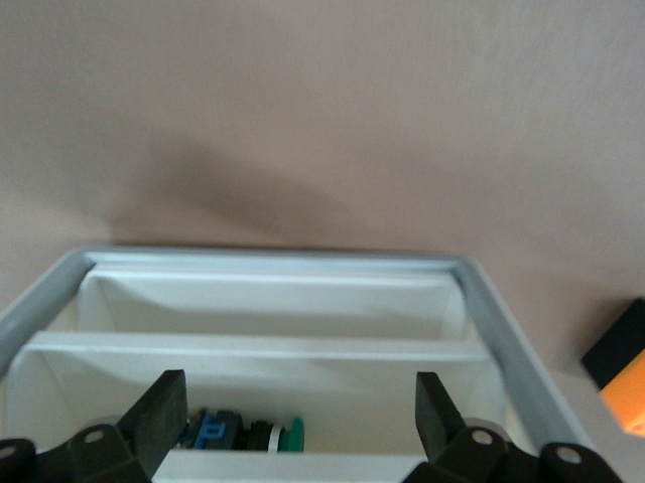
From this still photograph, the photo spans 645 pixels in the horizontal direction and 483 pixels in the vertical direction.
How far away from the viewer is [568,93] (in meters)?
0.220

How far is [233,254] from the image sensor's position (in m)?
0.270

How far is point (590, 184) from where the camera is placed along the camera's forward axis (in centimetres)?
24.7

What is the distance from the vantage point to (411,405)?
227 millimetres

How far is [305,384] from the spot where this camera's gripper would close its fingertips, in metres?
0.060

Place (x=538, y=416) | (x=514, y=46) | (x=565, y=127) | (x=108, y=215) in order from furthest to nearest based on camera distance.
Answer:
(x=108, y=215), (x=565, y=127), (x=514, y=46), (x=538, y=416)

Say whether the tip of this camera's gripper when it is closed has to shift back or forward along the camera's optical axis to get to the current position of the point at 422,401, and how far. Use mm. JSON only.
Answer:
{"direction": "back", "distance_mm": 24}

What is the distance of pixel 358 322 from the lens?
0.287 m

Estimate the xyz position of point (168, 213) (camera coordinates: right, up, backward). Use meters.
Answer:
(-0.109, 0.022, -0.270)

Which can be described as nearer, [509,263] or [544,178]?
[544,178]

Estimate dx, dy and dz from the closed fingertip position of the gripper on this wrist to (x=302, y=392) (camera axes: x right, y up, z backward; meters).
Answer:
(-0.003, -0.023, -0.061)

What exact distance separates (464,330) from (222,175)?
186mm

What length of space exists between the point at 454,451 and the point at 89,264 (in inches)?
10.23

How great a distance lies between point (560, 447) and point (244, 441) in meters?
0.177

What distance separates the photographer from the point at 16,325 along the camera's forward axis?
0.206 metres

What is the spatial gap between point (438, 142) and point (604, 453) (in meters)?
0.374

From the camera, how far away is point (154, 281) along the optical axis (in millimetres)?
266

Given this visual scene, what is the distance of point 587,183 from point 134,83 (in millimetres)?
285

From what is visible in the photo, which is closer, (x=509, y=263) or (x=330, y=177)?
(x=330, y=177)

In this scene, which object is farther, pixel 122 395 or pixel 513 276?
pixel 513 276

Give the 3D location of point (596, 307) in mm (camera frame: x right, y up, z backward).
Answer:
(207, -47, -297)

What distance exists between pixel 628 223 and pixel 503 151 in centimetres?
10.6

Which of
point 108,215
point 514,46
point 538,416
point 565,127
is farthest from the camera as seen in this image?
point 108,215

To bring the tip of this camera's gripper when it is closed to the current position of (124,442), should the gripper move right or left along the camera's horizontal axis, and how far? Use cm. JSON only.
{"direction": "left", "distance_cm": 4.3}

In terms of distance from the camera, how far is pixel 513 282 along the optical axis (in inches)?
11.34

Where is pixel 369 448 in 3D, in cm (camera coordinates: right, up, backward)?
(2.8, -12.9, -24.7)

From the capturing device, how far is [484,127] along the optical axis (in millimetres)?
232
